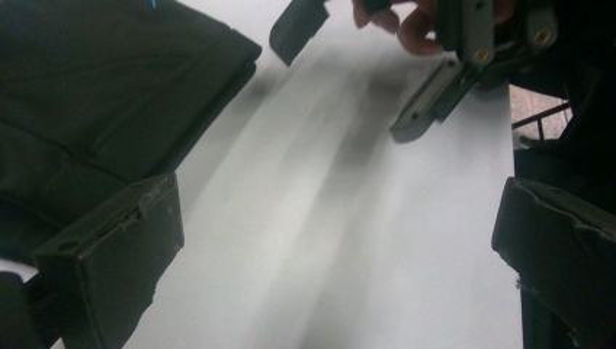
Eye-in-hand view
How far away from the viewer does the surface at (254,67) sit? I'd estimate 24.0 centimeters.
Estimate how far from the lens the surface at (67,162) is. 13.2 centimeters, roughly.
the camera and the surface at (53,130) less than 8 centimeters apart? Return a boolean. False
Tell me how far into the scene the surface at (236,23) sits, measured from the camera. The surface at (236,23) sits about 27.7 centimeters away.
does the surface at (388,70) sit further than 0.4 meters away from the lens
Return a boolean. False
